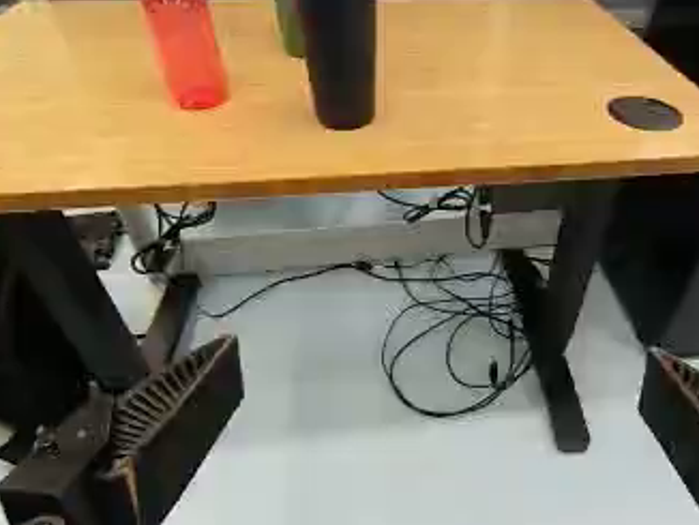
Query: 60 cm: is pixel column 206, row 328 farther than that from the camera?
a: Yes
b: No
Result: a
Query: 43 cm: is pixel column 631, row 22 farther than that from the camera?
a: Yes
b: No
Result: a
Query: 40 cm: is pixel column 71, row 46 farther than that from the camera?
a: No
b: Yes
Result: b
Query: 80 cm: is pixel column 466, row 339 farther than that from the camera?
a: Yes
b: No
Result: a
